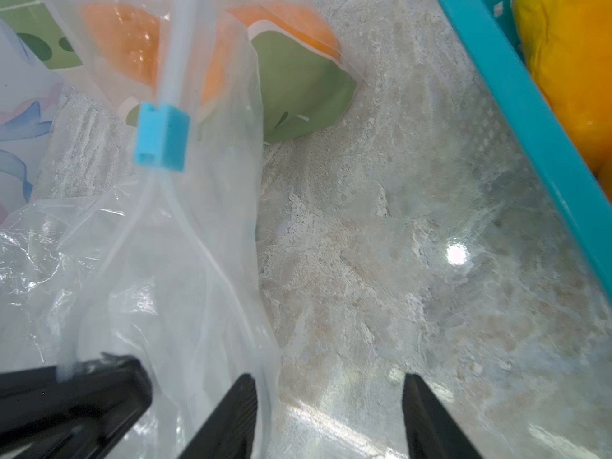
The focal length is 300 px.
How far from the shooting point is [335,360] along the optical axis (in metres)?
0.237

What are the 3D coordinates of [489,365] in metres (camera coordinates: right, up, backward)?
(0.119, -0.082, -0.188)

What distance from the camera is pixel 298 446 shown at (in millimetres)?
242

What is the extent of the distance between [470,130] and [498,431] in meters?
0.187

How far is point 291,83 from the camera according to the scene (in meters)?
0.197

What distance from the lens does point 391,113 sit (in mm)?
239

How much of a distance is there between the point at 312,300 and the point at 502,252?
0.145m

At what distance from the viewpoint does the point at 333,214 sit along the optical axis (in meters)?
0.252

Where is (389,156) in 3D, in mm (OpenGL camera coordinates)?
(67, 55, -236)

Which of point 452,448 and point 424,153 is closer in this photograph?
point 452,448

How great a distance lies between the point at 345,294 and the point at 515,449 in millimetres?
137

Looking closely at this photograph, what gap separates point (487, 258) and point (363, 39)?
0.654 ft

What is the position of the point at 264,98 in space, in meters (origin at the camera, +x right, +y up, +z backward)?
(-0.025, 0.077, -0.192)

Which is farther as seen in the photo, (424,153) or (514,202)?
(424,153)

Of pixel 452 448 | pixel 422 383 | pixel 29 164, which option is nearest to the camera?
pixel 452 448

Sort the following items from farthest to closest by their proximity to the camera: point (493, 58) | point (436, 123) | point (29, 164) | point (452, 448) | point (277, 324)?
point (29, 164)
point (277, 324)
point (436, 123)
point (493, 58)
point (452, 448)

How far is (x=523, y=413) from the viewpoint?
0.582ft

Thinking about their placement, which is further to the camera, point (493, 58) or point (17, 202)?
point (17, 202)

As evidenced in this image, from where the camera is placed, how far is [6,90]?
485 millimetres

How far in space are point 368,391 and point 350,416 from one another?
2.2 centimetres

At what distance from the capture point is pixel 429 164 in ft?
0.724

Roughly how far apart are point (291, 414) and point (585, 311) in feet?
0.704

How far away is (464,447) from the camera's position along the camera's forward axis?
7.2 centimetres
